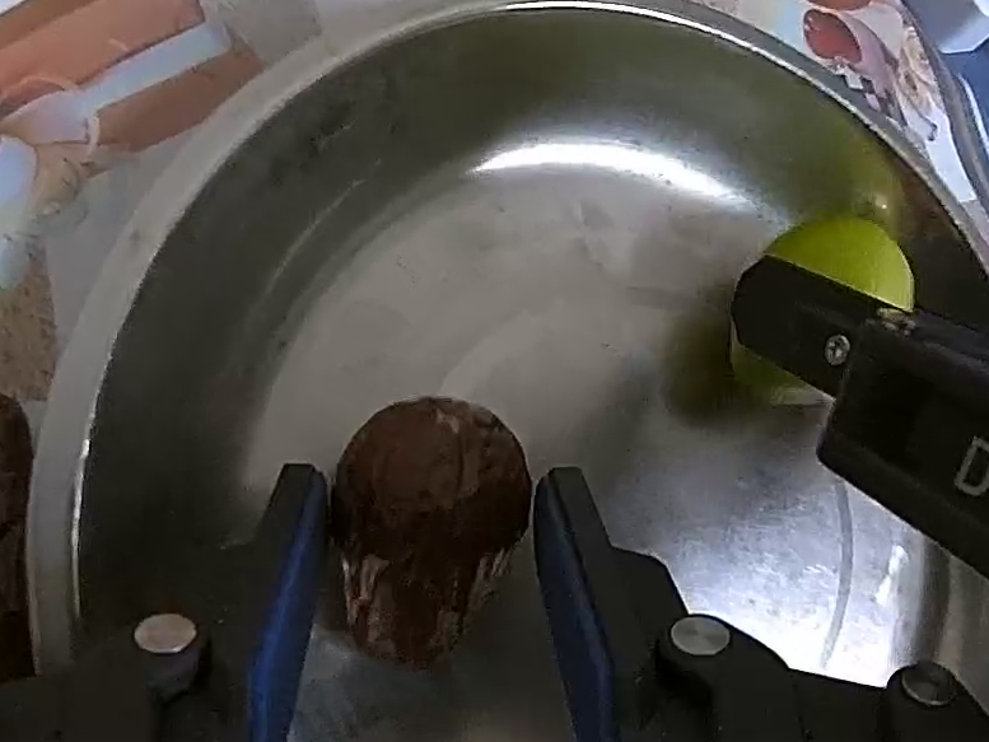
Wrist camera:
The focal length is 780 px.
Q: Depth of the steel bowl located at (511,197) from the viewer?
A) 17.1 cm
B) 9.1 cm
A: A
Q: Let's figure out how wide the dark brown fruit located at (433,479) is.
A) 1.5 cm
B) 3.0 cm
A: B
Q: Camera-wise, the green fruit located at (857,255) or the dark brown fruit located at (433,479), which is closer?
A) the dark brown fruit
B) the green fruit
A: A
